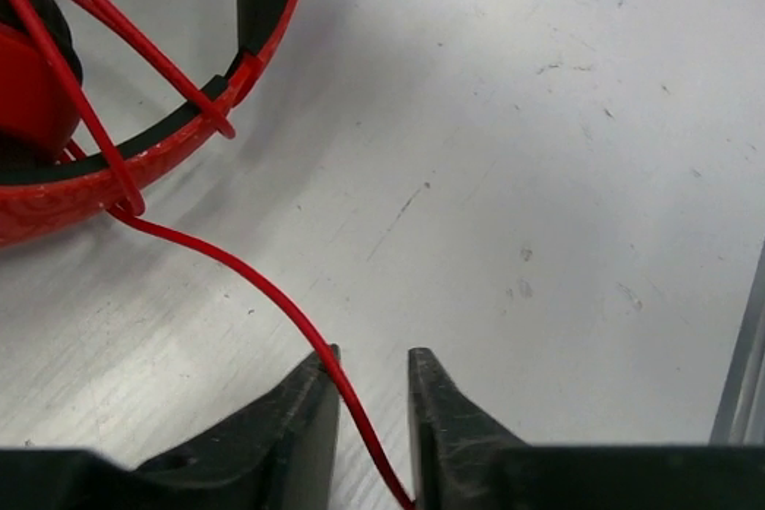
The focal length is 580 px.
Prompt: So if I just push forward from here, do I pass within 4cm of the headphones @ x=9, y=187? Reply YES or NO.
Response: NO.

Prompt: What is the depth gap between the gripper fingertips and the headphones @ x=9, y=187, along the approach direction only? No need to be exact.
Response: Roughly 1cm.

